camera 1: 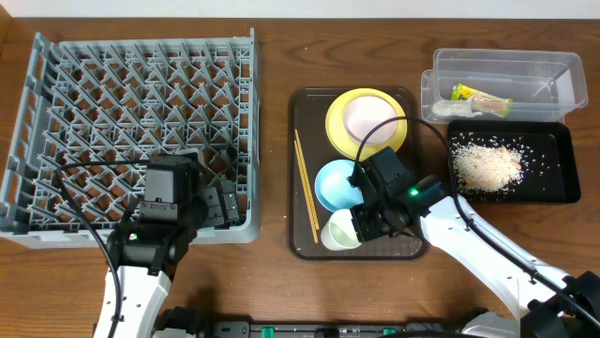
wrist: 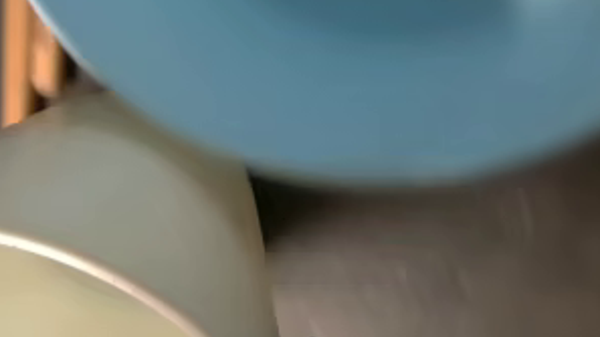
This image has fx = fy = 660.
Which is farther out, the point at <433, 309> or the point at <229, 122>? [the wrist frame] the point at <433, 309>
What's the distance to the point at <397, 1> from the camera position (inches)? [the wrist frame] 5.0 in
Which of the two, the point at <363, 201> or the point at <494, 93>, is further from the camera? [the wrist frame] the point at <363, 201>
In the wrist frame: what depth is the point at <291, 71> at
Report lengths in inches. 4.6 in
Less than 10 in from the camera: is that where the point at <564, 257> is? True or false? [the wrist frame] true
